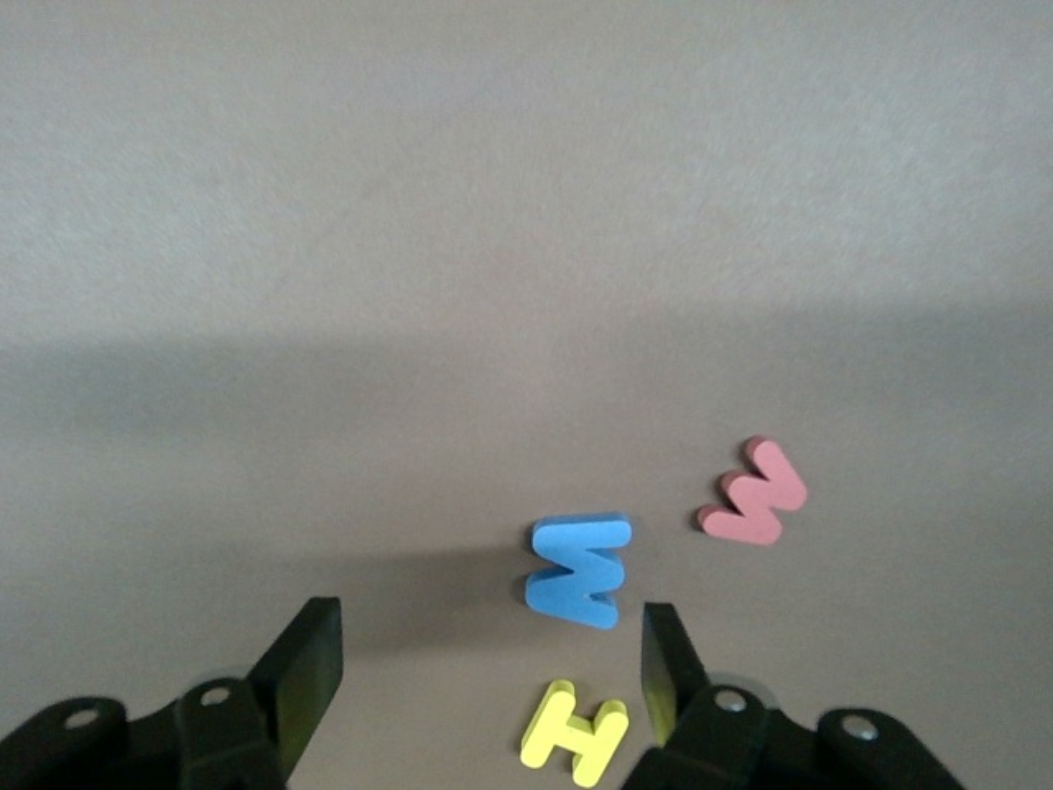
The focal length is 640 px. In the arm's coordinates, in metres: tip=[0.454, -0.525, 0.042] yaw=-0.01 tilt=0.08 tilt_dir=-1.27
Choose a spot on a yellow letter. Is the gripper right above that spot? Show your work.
Yellow letter: pixel (576, 733)
Going straight down, the gripper lands at: (497, 562)
Offset right in the picture ≈ 0.026 m
Offset up in the picture ≈ -0.060 m
Picture right, in the arm's axes = (cos(yaw), sin(yaw)) = (cos(-0.01), sin(-0.01)) = (1.000, -0.010)
Picture up, in the arm's axes = (-sin(yaw), cos(yaw)) = (0.010, 1.000)
Move = offset right · picture right + offset up · picture up = 0.026 · (1.000, -0.010) + (-0.060) · (0.010, 1.000) = (0.025, -0.060) m
Target = tip + move = (0.454, -0.525) + (0.025, -0.060) = (0.479, -0.585) m
Distance to move = √(0.025² + (-0.060)²) = 0.065 m
Lined up (within 0.02 m)? 0.065 ≥ 0.02, so no
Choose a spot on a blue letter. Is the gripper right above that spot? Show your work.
Blue letter: pixel (579, 570)
Going straight down, the gripper lands at: (497, 562)
Offset right in the picture ≈ 0.027 m
Offset up in the picture ≈ -0.001 m
Picture right, in the arm's axes = (cos(yaw), sin(yaw)) = (cos(-0.01), sin(-0.01)) = (1.000, -0.010)
Picture up, in the arm's axes = (-sin(yaw), cos(yaw)) = (0.010, 1.000)
Move = offset right · picture right + offset up · picture up = 0.027 · (1.000, -0.010) + (-0.001) · (0.010, 1.000) = (0.027, -0.001) m
Target = tip + move = (0.454, -0.525) + (0.027, -0.001) = (0.481, -0.526) m
Distance to move = √(0.027² + (-0.001)²) = 0.027 m
Lined up (within 0.02 m)? 0.027 ≥ 0.02, so no
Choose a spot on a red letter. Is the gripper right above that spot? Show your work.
Red letter: pixel (754, 491)
Going straight down, the gripper lands at: (497, 562)
Offset right in the picture ≈ 0.083 m
Offset up in the picture ≈ 0.025 m
Picture right, in the arm's axes = (cos(yaw), sin(yaw)) = (cos(-0.01), sin(-0.01)) = (1.000, -0.010)
Picture up, in the arm's axes = (-sin(yaw), cos(yaw)) = (0.010, 1.000)
Move = offset right · picture right + offset up · picture up = 0.083 · (1.000, -0.010) + 0.025 · (0.010, 1.000) = (0.083, 0.024) m
Target = tip + move = (0.454, -0.525) + (0.083, 0.024) = (0.537, -0.501) m
Distance to move = √(0.083² + 0.024²) = 0.086 m
Lined up (within 0.02 m)? 0.086 ≥ 0.02, so no
